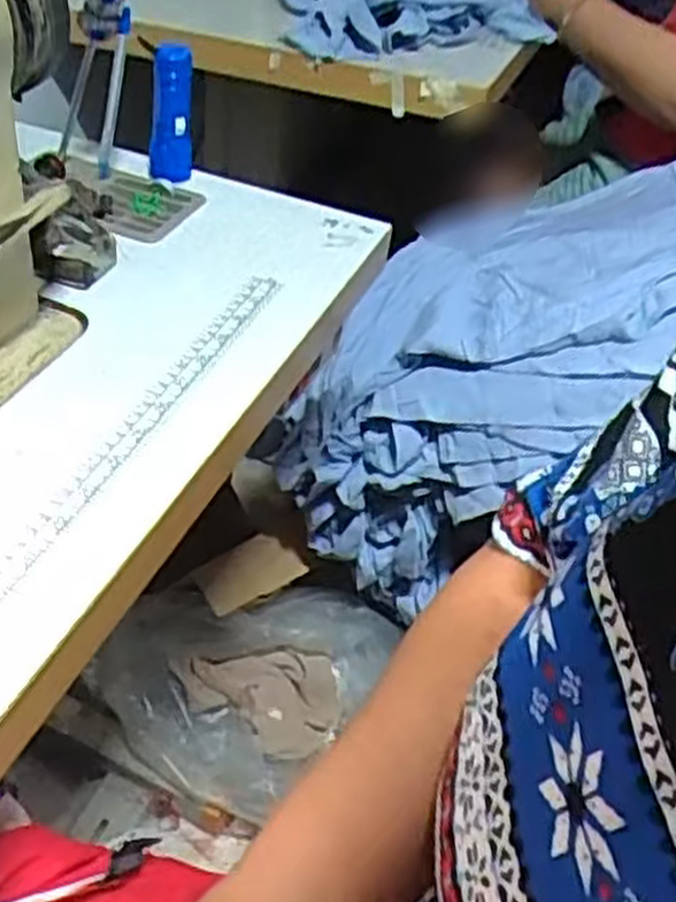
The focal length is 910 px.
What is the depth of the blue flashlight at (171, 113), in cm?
67.9
